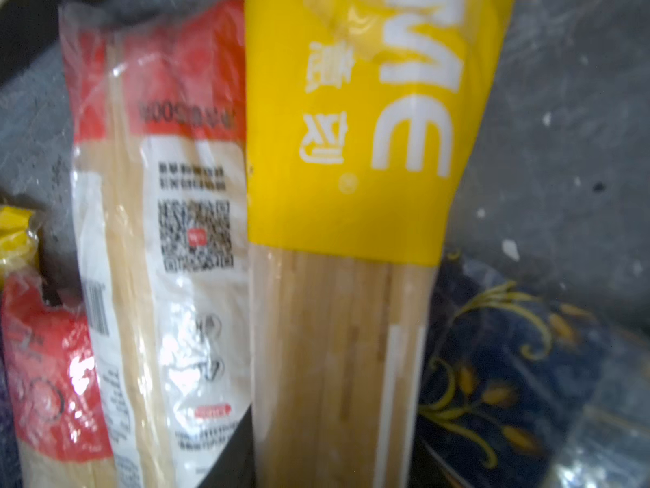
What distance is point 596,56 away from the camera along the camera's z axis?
7.6cm

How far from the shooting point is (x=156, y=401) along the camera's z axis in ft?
0.343

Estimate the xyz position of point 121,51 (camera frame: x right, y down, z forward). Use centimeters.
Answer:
(-6.4, -5.7, 8.6)

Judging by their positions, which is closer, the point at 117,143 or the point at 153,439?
the point at 117,143

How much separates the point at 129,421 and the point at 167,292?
0.207 feet

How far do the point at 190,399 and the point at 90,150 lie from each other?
0.090 m

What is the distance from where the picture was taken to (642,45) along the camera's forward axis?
73 millimetres

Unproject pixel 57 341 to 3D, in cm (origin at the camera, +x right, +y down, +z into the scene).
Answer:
(-12.3, 4.2, 12.5)

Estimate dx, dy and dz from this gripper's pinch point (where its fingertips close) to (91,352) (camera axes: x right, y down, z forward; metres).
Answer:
(-0.107, -0.004, 0.031)

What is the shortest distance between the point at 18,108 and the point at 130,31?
126 millimetres

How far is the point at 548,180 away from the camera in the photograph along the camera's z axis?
0.084 m

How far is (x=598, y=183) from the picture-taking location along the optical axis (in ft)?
0.263

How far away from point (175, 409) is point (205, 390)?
0.014m

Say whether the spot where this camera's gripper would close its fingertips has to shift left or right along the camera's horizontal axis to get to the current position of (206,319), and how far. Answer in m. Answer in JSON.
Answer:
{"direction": "left", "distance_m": 0.040}

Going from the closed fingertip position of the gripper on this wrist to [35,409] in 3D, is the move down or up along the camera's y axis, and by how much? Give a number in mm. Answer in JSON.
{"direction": "down", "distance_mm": 25}

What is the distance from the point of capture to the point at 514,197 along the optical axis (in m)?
0.087

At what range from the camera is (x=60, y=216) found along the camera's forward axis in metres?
0.157

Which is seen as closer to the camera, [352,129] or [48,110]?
[352,129]

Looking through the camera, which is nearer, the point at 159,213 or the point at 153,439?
the point at 159,213

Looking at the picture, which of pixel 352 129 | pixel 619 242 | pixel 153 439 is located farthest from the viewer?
pixel 153 439

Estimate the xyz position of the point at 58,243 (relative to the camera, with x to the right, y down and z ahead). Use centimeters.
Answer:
(-15.7, 0.0, 16.1)

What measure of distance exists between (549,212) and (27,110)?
24.9cm

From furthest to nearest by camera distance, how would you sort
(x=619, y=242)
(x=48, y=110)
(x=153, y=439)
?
(x=48, y=110) → (x=153, y=439) → (x=619, y=242)

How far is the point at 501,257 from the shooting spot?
0.091 m

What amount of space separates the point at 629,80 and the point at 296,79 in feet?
0.300

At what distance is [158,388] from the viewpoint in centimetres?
10.3

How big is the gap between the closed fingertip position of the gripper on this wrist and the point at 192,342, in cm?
4.9
